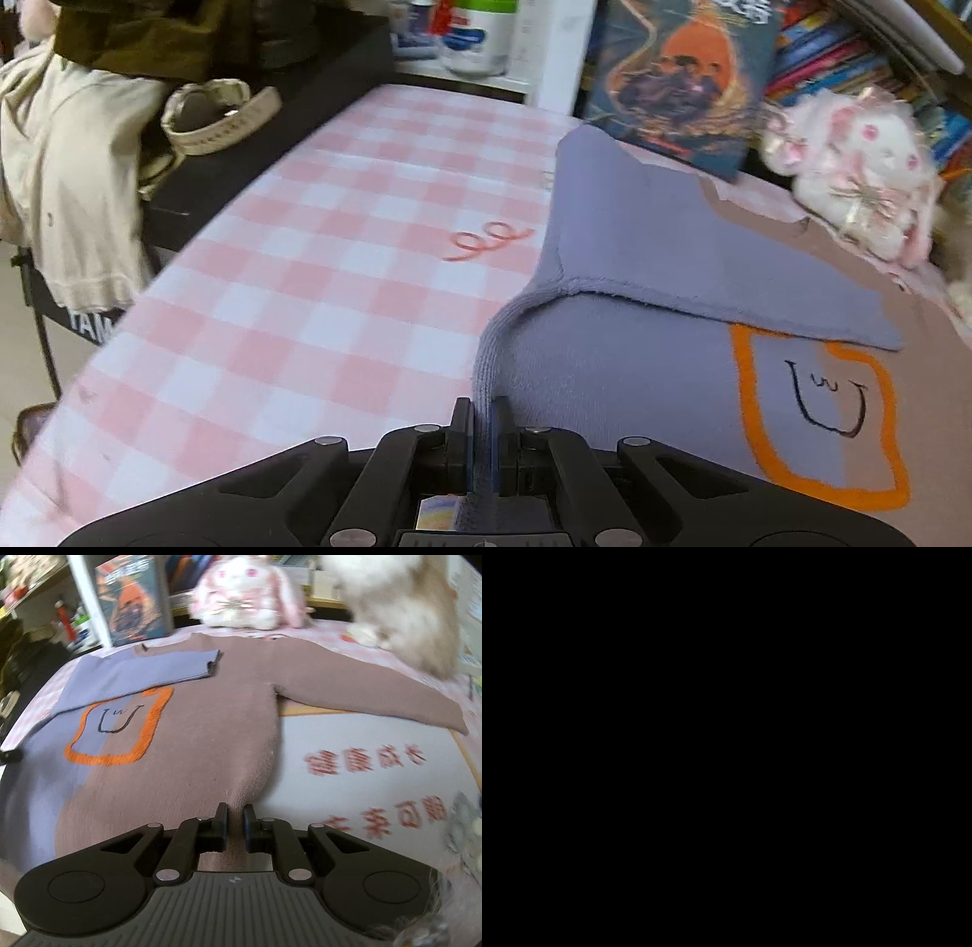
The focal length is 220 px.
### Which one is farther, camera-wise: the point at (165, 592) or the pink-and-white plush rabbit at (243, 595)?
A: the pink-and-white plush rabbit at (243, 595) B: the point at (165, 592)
B: the point at (165, 592)

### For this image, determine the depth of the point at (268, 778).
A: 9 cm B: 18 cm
B: 18 cm

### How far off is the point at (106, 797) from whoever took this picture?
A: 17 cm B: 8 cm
A: 17 cm

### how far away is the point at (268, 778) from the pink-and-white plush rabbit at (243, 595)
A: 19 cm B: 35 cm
B: 35 cm

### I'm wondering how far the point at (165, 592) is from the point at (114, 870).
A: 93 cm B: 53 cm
B: 53 cm

